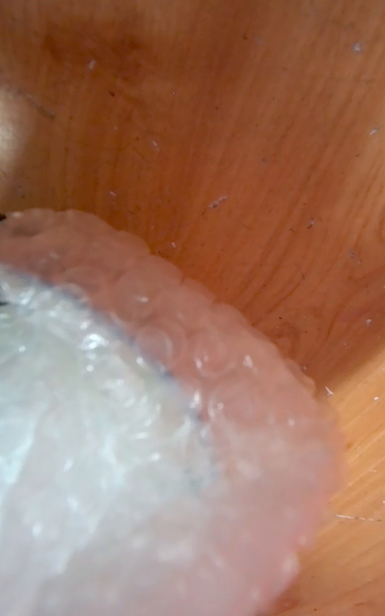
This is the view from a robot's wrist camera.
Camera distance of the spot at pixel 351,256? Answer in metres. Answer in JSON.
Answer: {"result_m": 0.113}
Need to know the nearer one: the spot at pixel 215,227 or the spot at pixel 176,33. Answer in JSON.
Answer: {"result": "spot at pixel 176,33"}
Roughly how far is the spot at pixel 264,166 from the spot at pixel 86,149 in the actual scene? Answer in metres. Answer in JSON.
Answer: {"result_m": 0.050}
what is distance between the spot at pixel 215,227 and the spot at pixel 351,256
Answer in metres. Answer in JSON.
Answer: {"result_m": 0.046}
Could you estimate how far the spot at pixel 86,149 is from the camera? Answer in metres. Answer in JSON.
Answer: {"result_m": 0.095}
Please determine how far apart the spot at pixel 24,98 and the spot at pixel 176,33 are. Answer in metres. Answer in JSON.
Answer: {"result_m": 0.043}
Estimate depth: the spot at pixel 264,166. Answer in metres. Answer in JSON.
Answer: {"result_m": 0.095}
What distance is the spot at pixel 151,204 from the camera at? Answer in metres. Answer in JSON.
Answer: {"result_m": 0.105}
